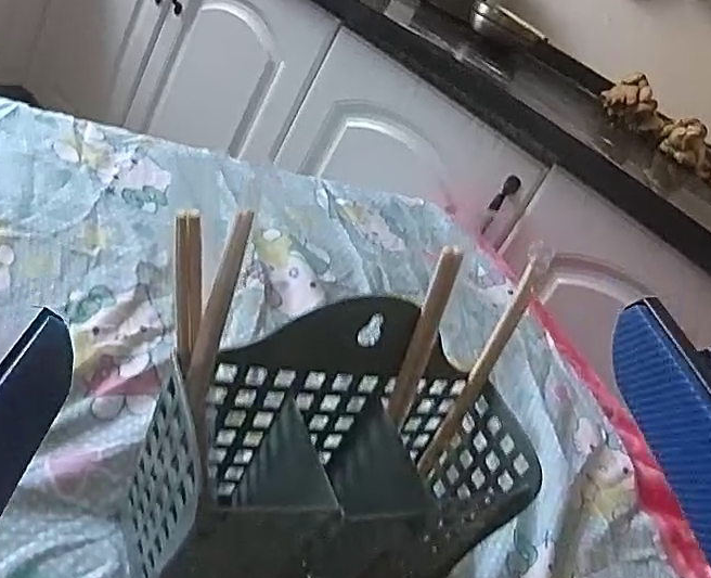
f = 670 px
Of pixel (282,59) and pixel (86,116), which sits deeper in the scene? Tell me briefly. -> The more distant is pixel (86,116).
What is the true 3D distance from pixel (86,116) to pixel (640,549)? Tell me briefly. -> My estimate is 135.6 centimeters.
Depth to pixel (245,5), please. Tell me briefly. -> About 104.8 centimeters from the camera.
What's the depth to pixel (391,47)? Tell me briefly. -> The camera is 89.4 centimeters from pixel (391,47).
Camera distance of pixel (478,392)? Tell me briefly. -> It's roughly 35.1 centimeters from the lens.
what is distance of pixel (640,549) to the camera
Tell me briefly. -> Roughly 47.7 centimeters from the viewpoint.
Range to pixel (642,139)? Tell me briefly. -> Roughly 107.7 centimeters.
